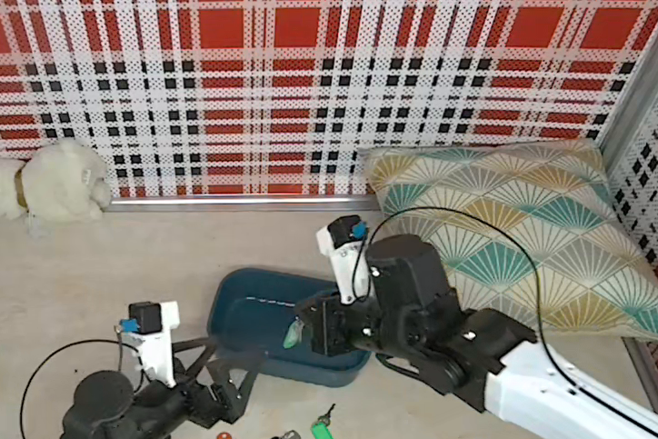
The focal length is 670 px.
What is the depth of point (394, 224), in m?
1.05
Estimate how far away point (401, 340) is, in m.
0.61
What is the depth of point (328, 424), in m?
0.96
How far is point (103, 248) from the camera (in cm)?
118.5
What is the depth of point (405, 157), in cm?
112.4
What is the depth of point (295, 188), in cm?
128.8
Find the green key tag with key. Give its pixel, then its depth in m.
(320, 427), 0.951 m
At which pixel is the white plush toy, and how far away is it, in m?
(63, 179), 1.136 m
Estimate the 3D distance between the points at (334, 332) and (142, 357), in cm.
20.7
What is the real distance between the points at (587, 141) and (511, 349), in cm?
76.8
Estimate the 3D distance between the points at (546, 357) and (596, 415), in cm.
6.3
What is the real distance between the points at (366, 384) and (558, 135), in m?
0.58
